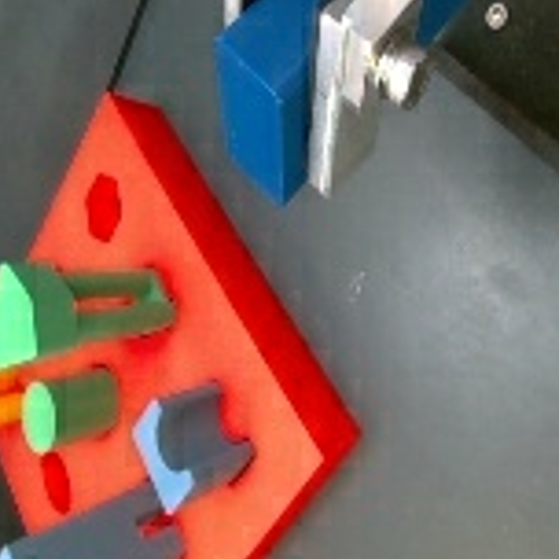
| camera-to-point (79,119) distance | 18in |
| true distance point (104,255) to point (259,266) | 4in |
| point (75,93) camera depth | 17in |
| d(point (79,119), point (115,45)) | 2in |
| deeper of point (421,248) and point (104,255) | Point (104,255) |
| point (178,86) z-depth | 16in |
